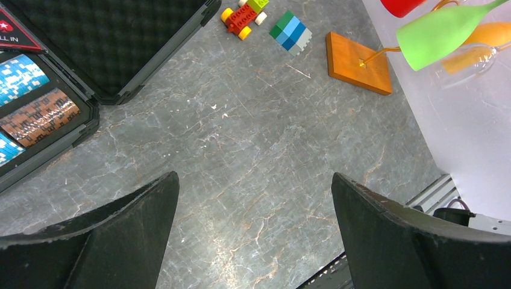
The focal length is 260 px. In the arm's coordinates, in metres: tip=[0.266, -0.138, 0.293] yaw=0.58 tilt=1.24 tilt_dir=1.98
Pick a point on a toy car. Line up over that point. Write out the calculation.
Toy car: pixel (237, 19)
Where the gripper would land: (174, 211)
Error right in the picture ≈ 0.078 m
Error up in the picture ≈ 0.363 m
Picture right, in the arm's axes = (cos(yaw), sin(yaw)) = (cos(0.58), sin(0.58)) = (0.836, 0.548)
Picture up, in the arm's axes = (-sin(yaw), cos(yaw)) = (-0.548, 0.836)
Move = error right * picture right + error up * picture up = 0.078 * (0.836, 0.548) + 0.363 * (-0.548, 0.836) = (-0.134, 0.346) m
New position = tip + move = (0.266, -0.138) + (-0.134, 0.346) = (0.132, 0.208) m
Length of the move = sqrt((-0.134)^2 + 0.346^2) = 0.371 m
Lined up before moving (within 0.02 m)? 0.371 >= 0.02, so no
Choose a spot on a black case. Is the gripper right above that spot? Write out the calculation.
Black case: pixel (107, 40)
Where the gripper would land: (174, 211)
Error right in the picture ≈ -0.117 m
Error up in the picture ≈ 0.205 m
Picture right, in the arm's axes = (cos(yaw), sin(yaw)) = (cos(0.58), sin(0.58)) = (0.836, 0.548)
Picture up, in the arm's axes = (-sin(yaw), cos(yaw)) = (-0.548, 0.836)
Move = error right * picture right + error up * picture up = -0.117 * (0.836, 0.548) + 0.205 * (-0.548, 0.836) = (-0.210, 0.107) m
New position = tip + move = (0.266, -0.138) + (-0.210, 0.107) = (0.056, -0.031) m
Length of the move = sqrt((-0.210)^2 + 0.107^2) = 0.236 m
Lined up (within 0.02 m)? 0.236 >= 0.02, so no
